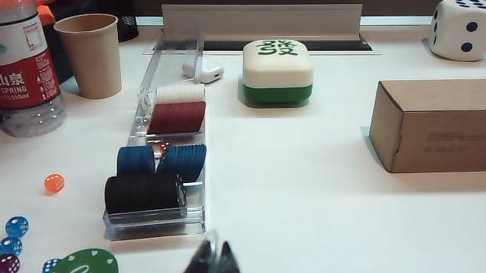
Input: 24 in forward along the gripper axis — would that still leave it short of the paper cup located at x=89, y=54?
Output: No.
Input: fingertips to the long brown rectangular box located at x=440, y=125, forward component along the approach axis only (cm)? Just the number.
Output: 21.7
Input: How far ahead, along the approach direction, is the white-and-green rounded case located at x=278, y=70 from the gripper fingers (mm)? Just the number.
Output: 336
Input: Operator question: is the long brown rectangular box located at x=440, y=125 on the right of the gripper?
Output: Yes.
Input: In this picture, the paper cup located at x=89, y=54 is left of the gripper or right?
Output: left
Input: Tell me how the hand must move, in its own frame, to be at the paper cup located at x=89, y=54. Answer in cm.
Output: 18.8 to the left / 8.1 down / 35.7 forward
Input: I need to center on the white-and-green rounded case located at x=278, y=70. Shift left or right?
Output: right
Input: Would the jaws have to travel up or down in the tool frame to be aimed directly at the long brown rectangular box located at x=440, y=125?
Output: down
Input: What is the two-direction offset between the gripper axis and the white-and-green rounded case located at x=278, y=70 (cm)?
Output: 3.9 to the right / 9.2 down
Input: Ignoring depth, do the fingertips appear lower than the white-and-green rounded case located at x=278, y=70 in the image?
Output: Yes.
